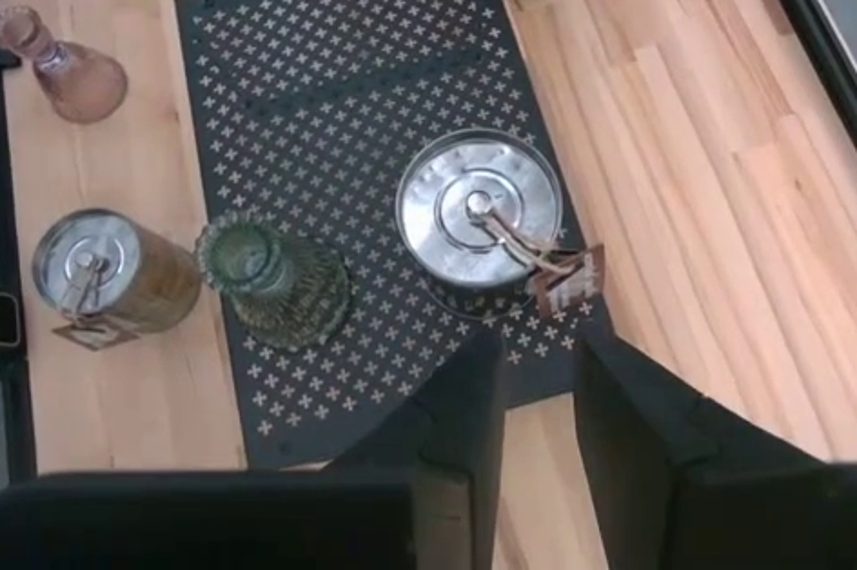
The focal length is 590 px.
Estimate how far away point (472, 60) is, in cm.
38.8
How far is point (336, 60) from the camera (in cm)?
38.9
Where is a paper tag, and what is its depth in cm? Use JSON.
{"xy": [569, 289], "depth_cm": 27.7}
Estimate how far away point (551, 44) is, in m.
0.550
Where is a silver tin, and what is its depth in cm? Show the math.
Location: (117, 276)
Edges: (92, 318), (141, 227)
Apparent size = √((141 − 92)² + (318 − 227)²) = 103 px
True size ≈ 6.9 cm
Distance from the camera = focal length × true size ÷ apparent size = 590 × 6.9 ÷ 103 = 39.5 cm
